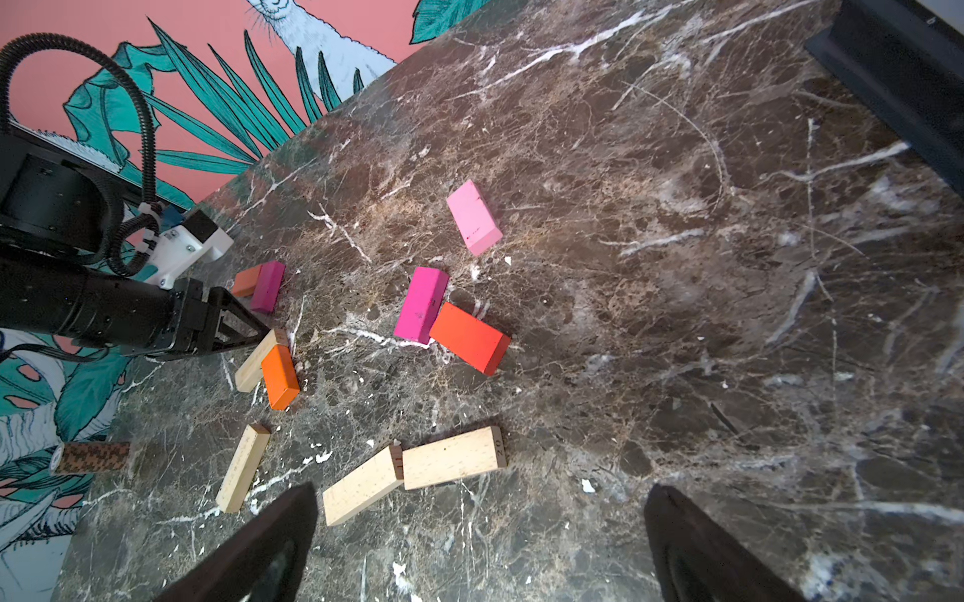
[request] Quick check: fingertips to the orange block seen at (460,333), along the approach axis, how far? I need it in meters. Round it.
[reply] around 0.16 m
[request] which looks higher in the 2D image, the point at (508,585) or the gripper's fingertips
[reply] the gripper's fingertips
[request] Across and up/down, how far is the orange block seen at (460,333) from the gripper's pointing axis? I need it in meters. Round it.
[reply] left 0.01 m, down 0.04 m
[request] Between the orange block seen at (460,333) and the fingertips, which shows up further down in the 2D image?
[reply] the fingertips
